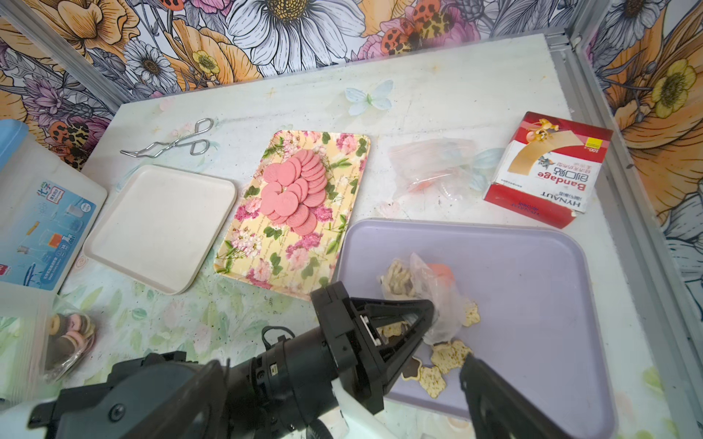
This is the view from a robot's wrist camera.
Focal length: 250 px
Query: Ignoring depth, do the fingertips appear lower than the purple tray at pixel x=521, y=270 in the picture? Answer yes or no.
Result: yes
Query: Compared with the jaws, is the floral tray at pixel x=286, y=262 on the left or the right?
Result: left
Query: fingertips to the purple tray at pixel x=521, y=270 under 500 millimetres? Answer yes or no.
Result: yes
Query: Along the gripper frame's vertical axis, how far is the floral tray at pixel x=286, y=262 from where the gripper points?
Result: 134 millimetres down
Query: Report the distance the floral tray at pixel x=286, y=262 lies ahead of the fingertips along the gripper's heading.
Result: about 269 millimetres
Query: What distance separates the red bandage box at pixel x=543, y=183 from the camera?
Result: about 319 millimetres
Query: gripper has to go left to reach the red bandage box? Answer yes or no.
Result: no
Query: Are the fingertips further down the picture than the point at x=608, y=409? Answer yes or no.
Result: no
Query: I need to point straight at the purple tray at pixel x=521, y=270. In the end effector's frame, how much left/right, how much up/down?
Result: 227 millimetres to the right and 100 millimetres down
